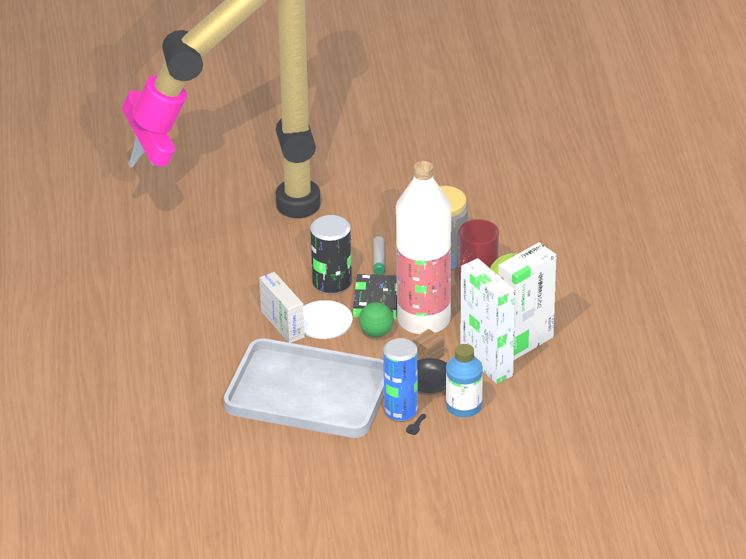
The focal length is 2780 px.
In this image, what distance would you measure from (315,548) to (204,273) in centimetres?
68.5

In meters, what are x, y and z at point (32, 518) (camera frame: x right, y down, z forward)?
(-0.519, 0.364, 4.237)

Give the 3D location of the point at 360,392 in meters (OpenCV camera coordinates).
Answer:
(-0.020, 0.181, 4.445)

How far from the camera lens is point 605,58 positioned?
5.159 meters

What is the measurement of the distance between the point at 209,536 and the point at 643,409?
73.0 cm

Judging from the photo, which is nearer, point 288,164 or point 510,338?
point 510,338

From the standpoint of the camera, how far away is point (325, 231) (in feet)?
15.007

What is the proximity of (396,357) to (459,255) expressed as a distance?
0.377 metres

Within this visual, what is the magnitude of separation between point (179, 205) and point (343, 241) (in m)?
0.392

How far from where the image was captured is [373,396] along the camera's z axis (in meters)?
4.437

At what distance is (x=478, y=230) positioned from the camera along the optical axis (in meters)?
4.651

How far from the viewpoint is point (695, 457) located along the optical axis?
4320 mm

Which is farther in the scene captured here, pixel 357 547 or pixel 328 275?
pixel 328 275

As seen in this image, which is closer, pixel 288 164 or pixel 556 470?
pixel 556 470

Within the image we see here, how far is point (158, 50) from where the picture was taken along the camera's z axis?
5201 millimetres

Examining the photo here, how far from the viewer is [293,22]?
455.8cm

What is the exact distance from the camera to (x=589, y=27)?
5.239 meters
